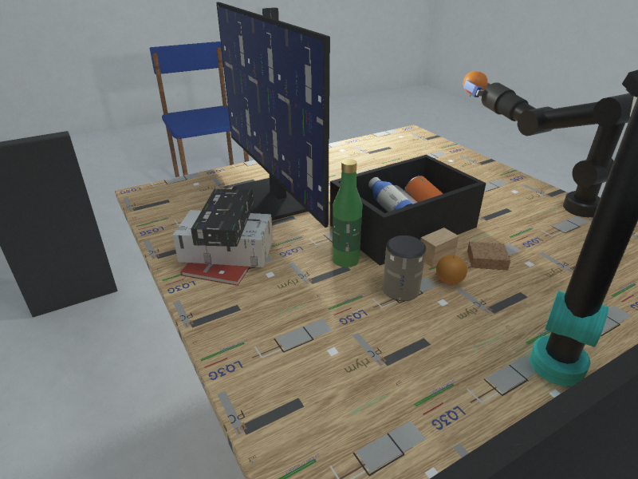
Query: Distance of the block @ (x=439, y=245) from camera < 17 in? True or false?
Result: False.
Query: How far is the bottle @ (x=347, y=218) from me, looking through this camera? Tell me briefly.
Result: 36.5 in, roughly.
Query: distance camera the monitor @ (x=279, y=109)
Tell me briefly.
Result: The camera is 41.0 in from the monitor @ (x=279, y=109).
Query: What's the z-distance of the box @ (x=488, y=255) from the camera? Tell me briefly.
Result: Its depth is about 38.6 in.
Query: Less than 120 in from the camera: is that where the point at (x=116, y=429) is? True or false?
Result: True.
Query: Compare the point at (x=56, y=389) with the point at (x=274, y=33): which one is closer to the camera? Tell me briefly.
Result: The nearer one is the point at (x=274, y=33).
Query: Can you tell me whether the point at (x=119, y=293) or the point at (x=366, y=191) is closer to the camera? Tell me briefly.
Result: I'd say the point at (x=366, y=191).
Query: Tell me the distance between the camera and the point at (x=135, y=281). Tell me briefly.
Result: Approximately 86.7 in.
